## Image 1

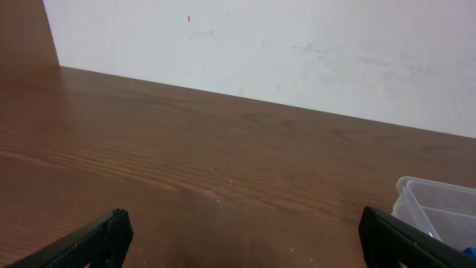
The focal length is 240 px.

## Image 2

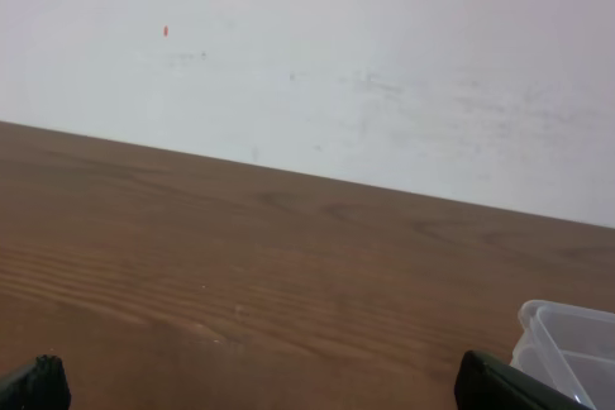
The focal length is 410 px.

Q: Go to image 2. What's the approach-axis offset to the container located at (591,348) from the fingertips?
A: about 127 mm
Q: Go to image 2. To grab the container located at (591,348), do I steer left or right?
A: right
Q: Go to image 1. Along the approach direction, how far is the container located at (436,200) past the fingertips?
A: about 127 mm
